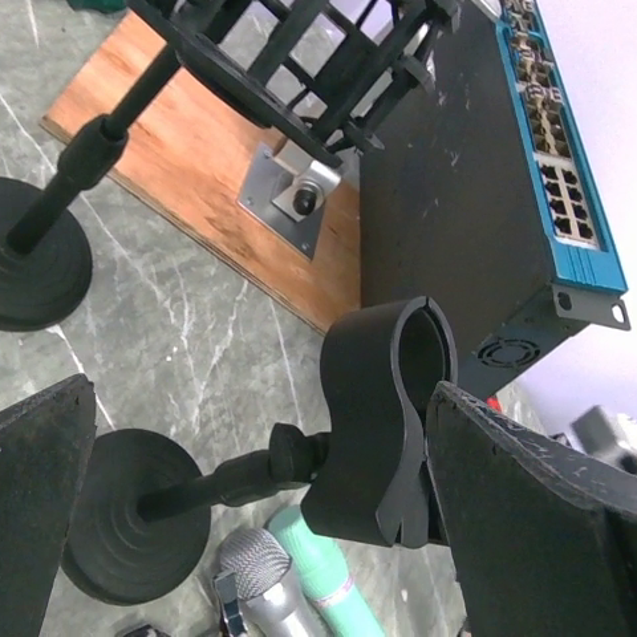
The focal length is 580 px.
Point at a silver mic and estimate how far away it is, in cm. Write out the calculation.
Position in the image: (251, 554)
Edges: (240, 602), (297, 574)
Size in the image = √((297 − 240)² + (602 − 574)²) = 64 px
Real size ≈ 4.2 cm
Depth = focal length × real size / size in the image = 580 × 4.2 / 64 = 38.1 cm
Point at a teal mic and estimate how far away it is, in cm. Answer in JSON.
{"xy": [329, 589], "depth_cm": 41.7}
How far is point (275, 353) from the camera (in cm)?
52.1
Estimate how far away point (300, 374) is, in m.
0.534
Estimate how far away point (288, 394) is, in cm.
51.4
